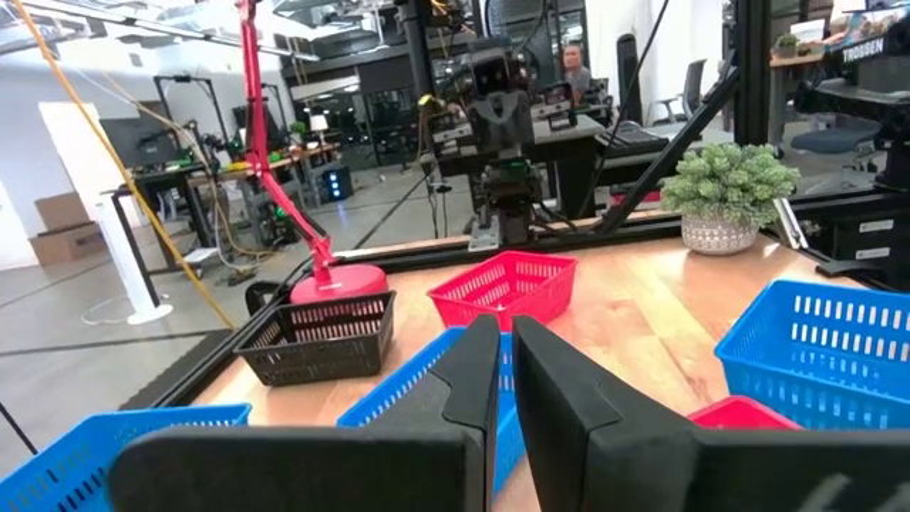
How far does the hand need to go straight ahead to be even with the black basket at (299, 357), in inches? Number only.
12.1
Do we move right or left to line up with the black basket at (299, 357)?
left
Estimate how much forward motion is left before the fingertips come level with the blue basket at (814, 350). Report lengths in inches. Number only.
9.6
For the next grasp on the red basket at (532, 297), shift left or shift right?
right
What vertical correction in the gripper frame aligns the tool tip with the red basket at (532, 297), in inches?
down 5.8
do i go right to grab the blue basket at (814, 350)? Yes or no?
yes
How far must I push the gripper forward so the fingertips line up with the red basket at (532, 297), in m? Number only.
0.347
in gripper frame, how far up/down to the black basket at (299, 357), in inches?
down 7.7
